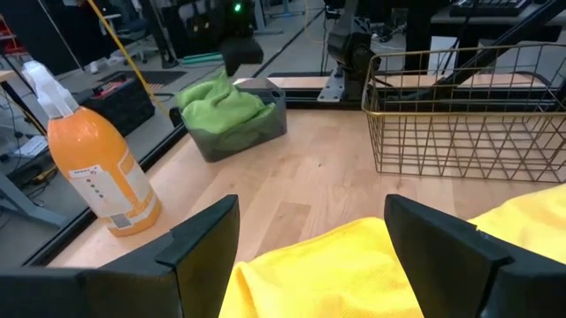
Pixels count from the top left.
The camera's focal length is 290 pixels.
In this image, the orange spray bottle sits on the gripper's left.
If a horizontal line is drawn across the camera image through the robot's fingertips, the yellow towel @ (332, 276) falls below it.
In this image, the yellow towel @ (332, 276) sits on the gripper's right.
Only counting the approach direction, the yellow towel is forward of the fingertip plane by 6.1 inches.
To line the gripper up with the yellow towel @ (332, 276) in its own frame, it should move 1.6 inches right and 6.7 inches down.
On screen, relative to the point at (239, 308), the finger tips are higher.
